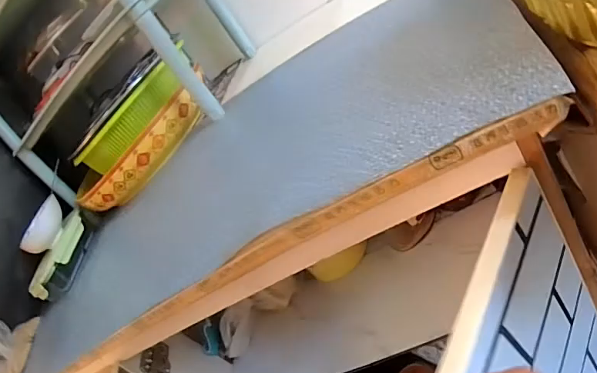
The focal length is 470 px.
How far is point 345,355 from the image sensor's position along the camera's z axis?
0.71 meters

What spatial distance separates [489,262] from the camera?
31.2 centimetres

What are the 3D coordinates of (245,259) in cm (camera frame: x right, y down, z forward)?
(-4.6, 5.8, 38.8)

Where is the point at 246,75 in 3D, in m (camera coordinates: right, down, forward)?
(-0.099, -0.188, 0.808)

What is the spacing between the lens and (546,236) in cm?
36.3

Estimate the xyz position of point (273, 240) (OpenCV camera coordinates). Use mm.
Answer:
(-20, 41, 372)

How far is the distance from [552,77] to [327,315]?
0.60 meters

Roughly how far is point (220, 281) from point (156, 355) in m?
0.40

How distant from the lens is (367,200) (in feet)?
1.10

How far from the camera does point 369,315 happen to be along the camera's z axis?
2.381ft

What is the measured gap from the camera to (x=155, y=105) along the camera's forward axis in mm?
717

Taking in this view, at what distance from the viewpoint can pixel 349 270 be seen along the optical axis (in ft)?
2.64

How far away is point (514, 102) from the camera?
0.29 metres

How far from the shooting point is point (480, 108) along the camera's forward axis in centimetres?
30.5
